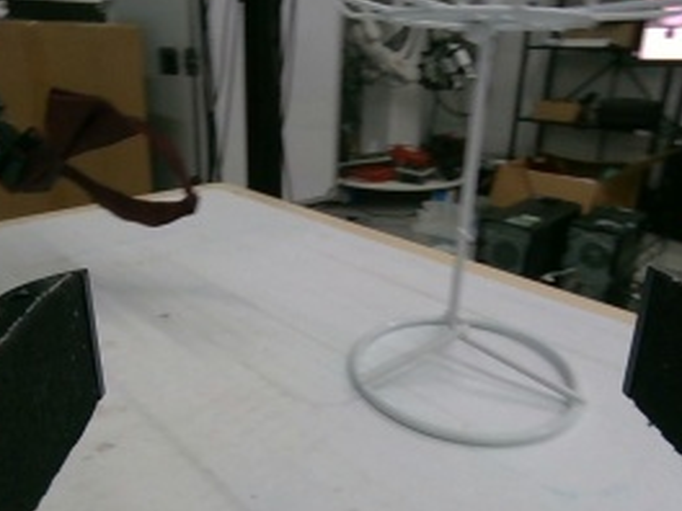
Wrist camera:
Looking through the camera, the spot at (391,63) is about 3.1m away.
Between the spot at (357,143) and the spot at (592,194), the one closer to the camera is the spot at (592,194).
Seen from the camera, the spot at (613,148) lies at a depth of 3.2m.
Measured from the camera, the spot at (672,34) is 1.5m away.
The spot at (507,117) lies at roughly 3.6m from the camera.
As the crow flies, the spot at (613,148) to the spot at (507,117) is 0.7m.
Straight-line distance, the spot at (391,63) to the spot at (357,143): 0.6m.
